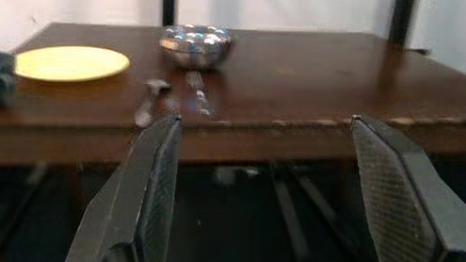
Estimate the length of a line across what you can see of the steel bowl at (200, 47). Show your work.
Real size ~ 13.3 cm
Edge pixels: (160, 44), (229, 50)
Size in the image = sqrt((229 - 160)**2 + (50 - 44)**2) = 69 px
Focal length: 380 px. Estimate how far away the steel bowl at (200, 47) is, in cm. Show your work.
Depth = focal length * real size / size in the image = 380 * 13.3 / 69 = 73.2 cm
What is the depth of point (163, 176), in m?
0.084
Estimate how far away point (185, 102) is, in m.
0.576
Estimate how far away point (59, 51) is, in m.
0.705
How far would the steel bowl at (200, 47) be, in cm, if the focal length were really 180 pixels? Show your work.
Depth = focal length * real size / size in the image = 180 * 13.3 / 69 = 34.7 cm
